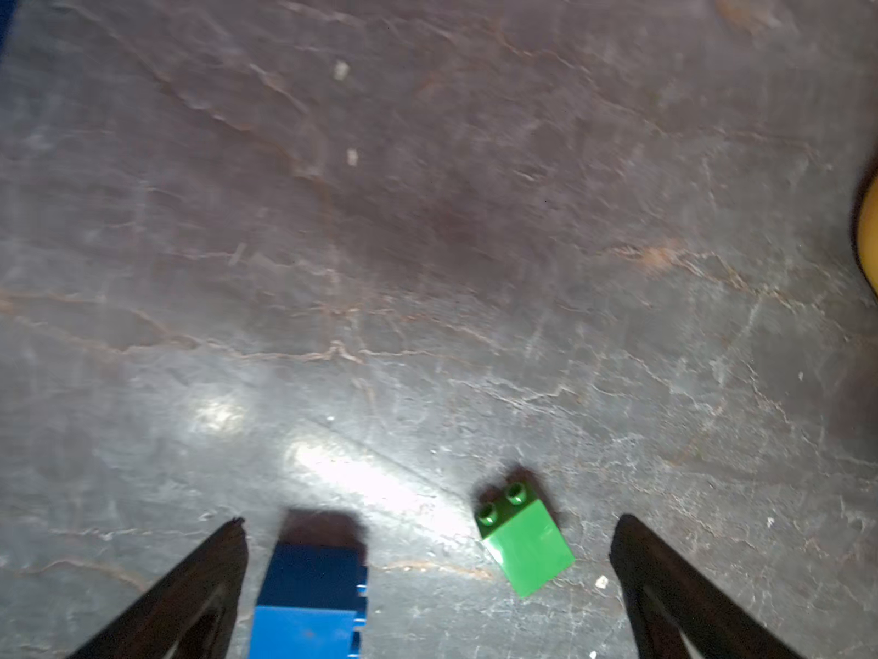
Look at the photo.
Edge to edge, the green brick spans 3.1 centimetres.
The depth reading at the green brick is 16.9 centimetres.
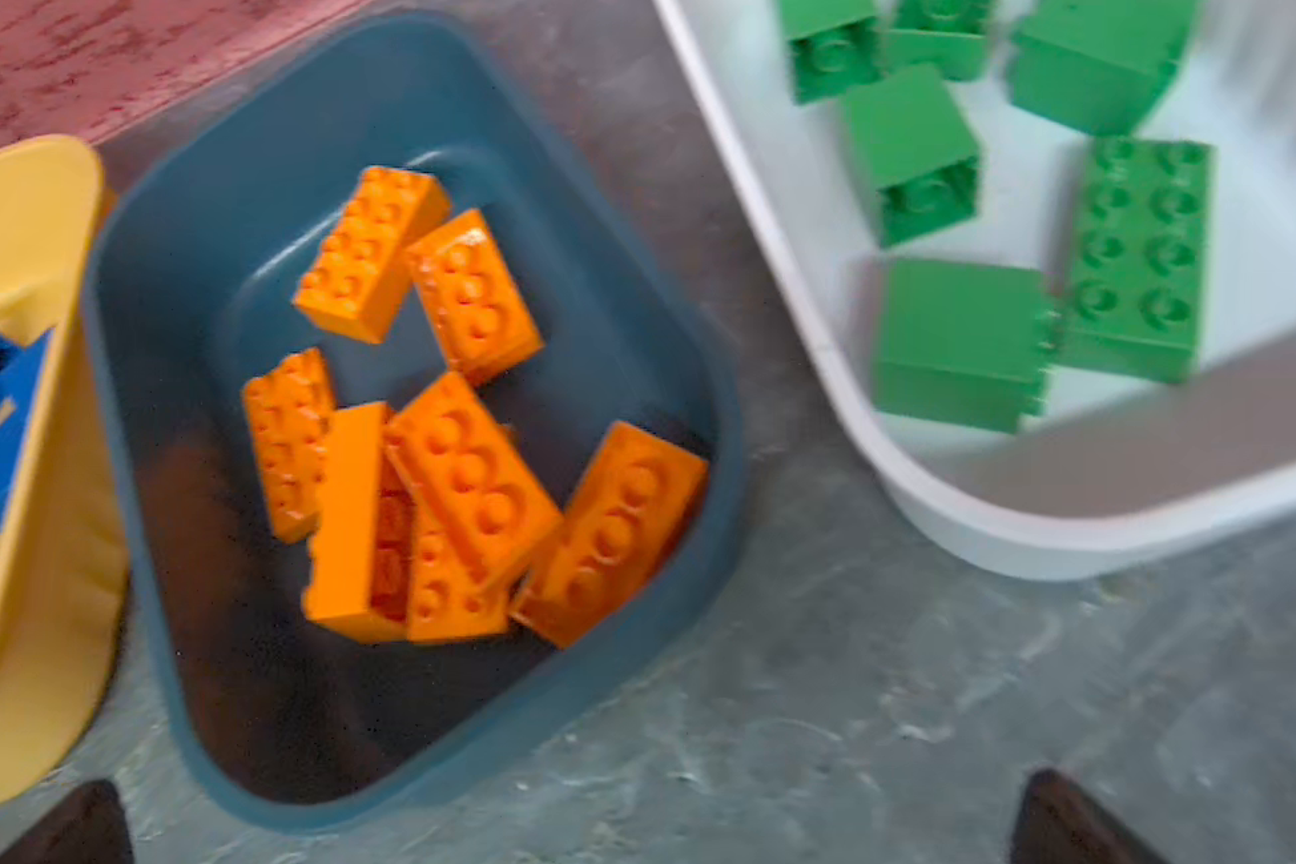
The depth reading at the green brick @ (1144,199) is 25.2 centimetres.
